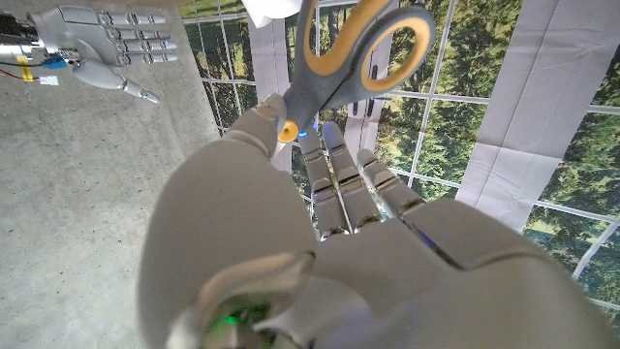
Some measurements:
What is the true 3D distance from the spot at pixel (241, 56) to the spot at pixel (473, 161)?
approx. 80.5 centimeters
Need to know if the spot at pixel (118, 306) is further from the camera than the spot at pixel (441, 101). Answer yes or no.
yes
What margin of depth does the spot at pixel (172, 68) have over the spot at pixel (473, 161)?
approx. 37.2 centimeters
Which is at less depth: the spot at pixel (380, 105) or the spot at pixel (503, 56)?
the spot at pixel (503, 56)
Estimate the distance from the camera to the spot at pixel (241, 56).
approx. 80.8 centimeters
